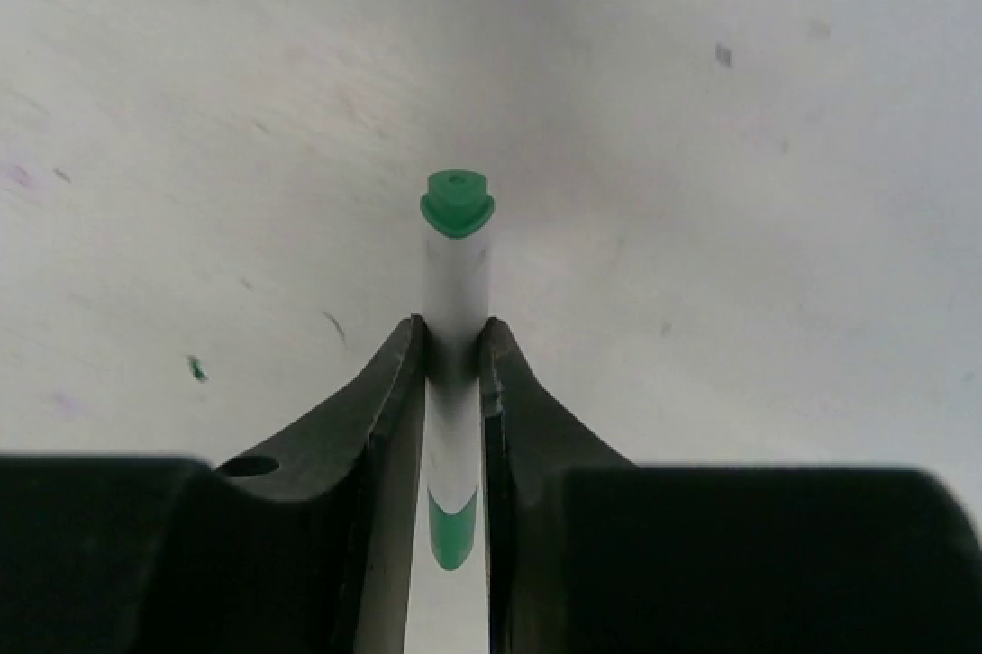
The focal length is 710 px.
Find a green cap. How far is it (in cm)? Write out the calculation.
Position in the image: (458, 200)
Endpoints: (420, 204), (494, 204)
Size in pixels = 494 - 420 = 74 px
True size ≈ 1.3 cm
Distance = focal length × true size / size in pixels = 710 × 1.3 / 74 = 12.5 cm
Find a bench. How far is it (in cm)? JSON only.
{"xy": [773, 85], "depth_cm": 16.3}
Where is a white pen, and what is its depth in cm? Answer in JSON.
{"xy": [453, 298], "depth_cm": 13.4}
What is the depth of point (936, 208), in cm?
17.5
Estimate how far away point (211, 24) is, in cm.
16.1
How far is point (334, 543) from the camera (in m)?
0.058
